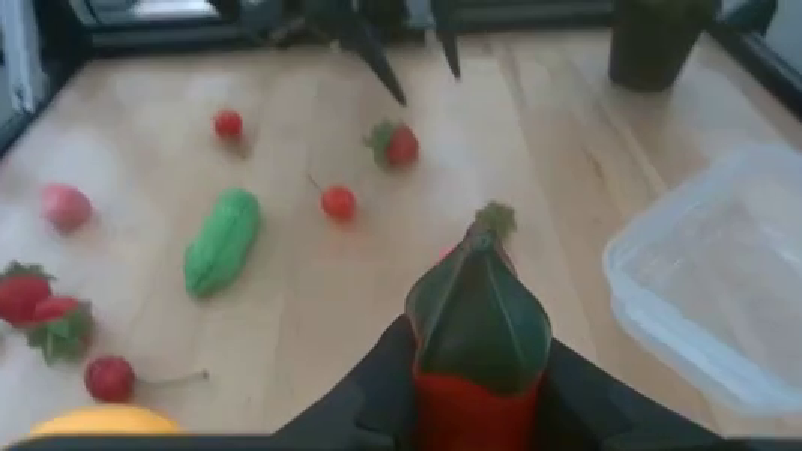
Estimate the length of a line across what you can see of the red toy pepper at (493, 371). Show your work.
True size ≈ 2.1 cm
Edge pixels: (415, 376), (543, 369)
Size in pixels = sqrt((543 - 415)^2 + (376 - 369)^2) = 128 px
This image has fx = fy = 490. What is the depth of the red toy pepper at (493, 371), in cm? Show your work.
Distance from the camera = focal length * true size / size in pixels = 490 * 2.1 / 128 = 8.0 cm
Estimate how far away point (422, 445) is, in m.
0.08
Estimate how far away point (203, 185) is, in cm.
40.2
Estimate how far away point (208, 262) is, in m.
0.31
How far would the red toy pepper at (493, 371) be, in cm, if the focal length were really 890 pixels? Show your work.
Distance from the camera = focal length * true size / size in pixels = 890 * 2.1 / 128 = 14.6 cm
